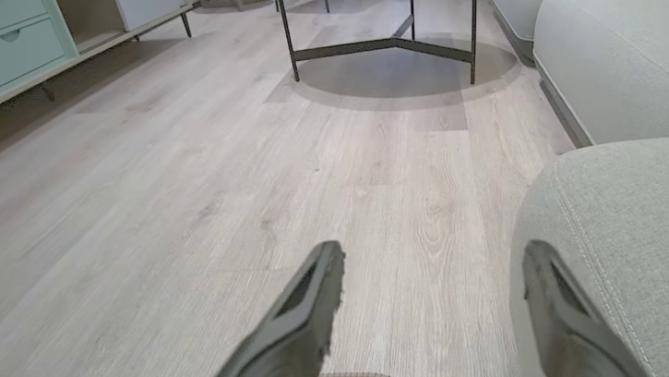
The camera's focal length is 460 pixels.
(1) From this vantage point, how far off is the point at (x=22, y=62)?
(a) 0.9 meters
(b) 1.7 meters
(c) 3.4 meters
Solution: b
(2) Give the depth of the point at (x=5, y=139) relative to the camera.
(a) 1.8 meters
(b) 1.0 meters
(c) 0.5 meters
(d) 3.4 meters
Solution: a
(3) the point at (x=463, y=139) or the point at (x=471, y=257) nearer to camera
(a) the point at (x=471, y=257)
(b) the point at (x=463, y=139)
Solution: a
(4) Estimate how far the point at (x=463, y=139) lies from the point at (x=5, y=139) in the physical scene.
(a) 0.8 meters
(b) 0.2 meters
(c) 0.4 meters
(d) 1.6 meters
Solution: d
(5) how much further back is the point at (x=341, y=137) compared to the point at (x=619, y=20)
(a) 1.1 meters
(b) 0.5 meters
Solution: b
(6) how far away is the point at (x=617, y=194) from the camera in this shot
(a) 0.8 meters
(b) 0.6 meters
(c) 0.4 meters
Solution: c
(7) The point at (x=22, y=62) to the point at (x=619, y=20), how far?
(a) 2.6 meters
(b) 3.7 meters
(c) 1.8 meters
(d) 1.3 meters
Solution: c
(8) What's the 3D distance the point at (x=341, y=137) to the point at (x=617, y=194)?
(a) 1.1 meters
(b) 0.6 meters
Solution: a
